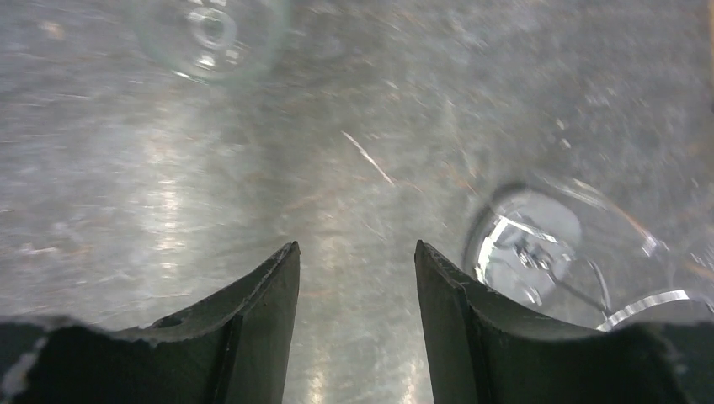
When the spot at (369, 316) and the spot at (259, 94) are compared by camera distance, the farther is the spot at (369, 316).
Between the spot at (258, 140) and the spot at (364, 233), the one more in the foreground is the spot at (258, 140).
The range from the camera to the spot at (242, 215) is 298 millimetres.
Straight-line distance, the spot at (364, 233) to the spot at (242, 215): 112 millimetres.
